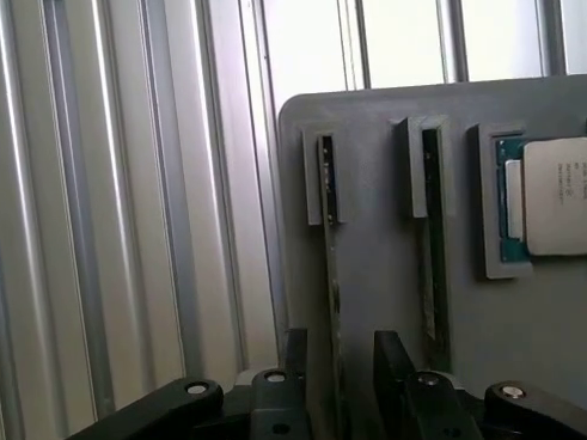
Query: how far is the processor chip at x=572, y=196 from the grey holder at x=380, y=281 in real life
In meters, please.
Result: 0.076 m
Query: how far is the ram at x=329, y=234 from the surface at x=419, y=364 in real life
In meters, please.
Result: 0.065 m
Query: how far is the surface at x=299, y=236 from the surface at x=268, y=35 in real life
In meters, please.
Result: 0.083 m
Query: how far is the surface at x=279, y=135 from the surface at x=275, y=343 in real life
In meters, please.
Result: 0.086 m
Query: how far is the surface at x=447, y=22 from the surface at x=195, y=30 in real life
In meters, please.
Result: 0.103 m
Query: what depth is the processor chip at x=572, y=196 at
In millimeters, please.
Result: 168 mm
